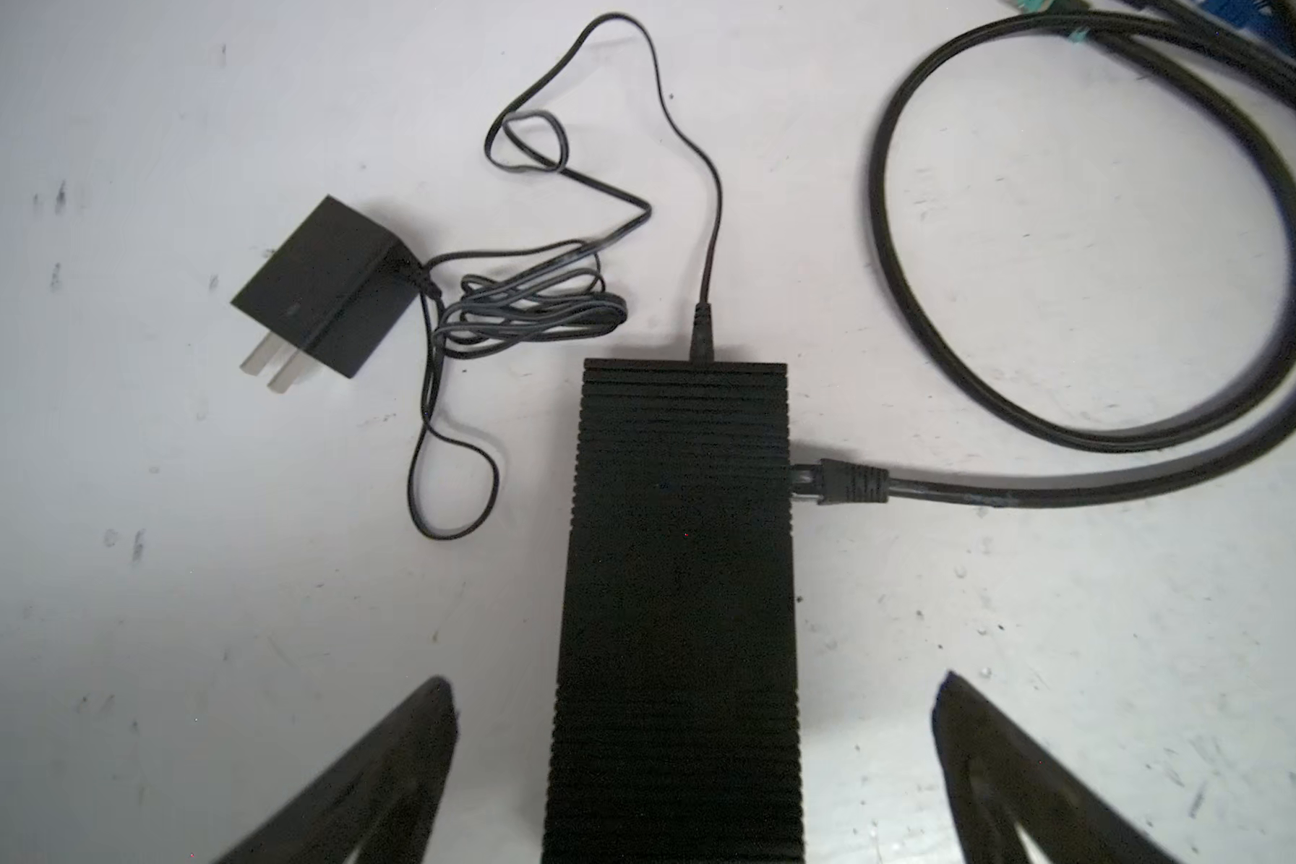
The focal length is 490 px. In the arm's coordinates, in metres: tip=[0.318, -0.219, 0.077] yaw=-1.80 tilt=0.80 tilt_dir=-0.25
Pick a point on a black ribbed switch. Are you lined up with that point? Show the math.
Black ribbed switch: pixel (677, 598)
Spot straight below the gripper: (683, 673)
Error right in the image: about -0.002 m
Error up in the image: about 0.018 m
Image right, in the arm's axes = (cos(yaw), sin(yaw)) = (cos(-1.80), sin(-1.80)) = (-0.227, -0.974)
Image up, in the arm's axes = (-sin(yaw), cos(yaw)) = (0.974, -0.227)
Move = error right * image right + error up * image up = -0.002 * (-0.227, -0.974) + 0.018 * (0.974, -0.227) = (0.018, -0.002) m
New position = tip + move = (0.318, -0.219) + (0.018, -0.002) = (0.336, -0.221) m
Length of the move = sqrt(0.018^2 + (-0.002)^2) = 0.018 m
Lined up (within 0.02 m)? 0.018 < 0.02, so yes
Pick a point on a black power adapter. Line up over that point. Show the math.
Black power adapter: pixel (323, 287)
Spot straight below the gripper: (683, 673)
Error right in the image: about -0.122 m
Error up in the image: about 0.111 m
Image right, in the arm's axes = (cos(yaw), sin(yaw)) = (cos(-1.80), sin(-1.80)) = (-0.227, -0.974)
Image up, in the arm's axes = (-sin(yaw), cos(yaw)) = (0.974, -0.227)
Move = error right * image right + error up * image up = -0.122 * (-0.227, -0.974) + 0.111 * (0.974, -0.227) = (0.136, 0.094) m
New position = tip + move = (0.318, -0.219) + (0.136, 0.094) = (0.454, -0.125) m
Length of the move = sqrt(0.136^2 + 0.094^2) = 0.165 m
Lined up before the move (within 0.02 m)? 0.165 >= 0.02, so no
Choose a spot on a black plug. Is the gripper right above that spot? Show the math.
Black plug: pixel (843, 482)
Spot straight below the gripper: (683, 673)
Error right in the image: about 0.051 m
Error up in the image: about 0.051 m
Image right, in the arm's axes = (cos(yaw), sin(yaw)) = (cos(-1.80), sin(-1.80)) = (-0.227, -0.974)
Image up, in the arm's axes = (-sin(yaw), cos(yaw)) = (0.974, -0.227)
Move = error right * image right + error up * image up = 0.051 * (-0.227, -0.974) + 0.051 * (0.974, -0.227) = (0.038, -0.061) m
New position = tip + move = (0.318, -0.219) + (0.038, -0.061) = (0.356, -0.280) m
Length of the move = sqrt(0.038^2 + (-0.061)^2) = 0.072 m
Lined up (within 0.02 m)? 0.072 >= 0.02, so no
